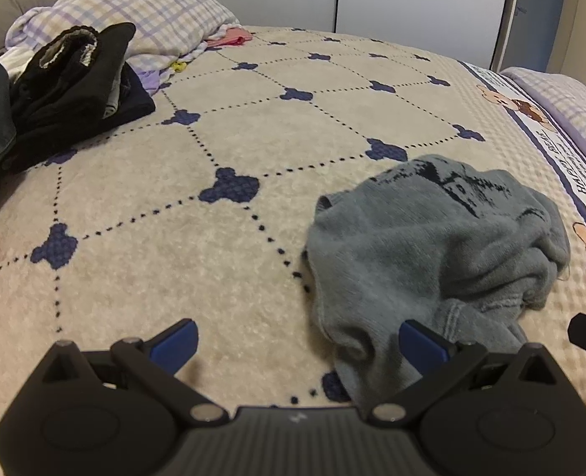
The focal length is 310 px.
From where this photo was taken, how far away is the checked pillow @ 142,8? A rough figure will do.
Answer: 54 centimeters
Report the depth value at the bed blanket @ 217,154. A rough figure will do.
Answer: 36 centimeters
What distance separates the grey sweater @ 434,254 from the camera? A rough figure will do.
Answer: 17 centimeters
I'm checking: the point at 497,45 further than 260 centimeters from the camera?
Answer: No
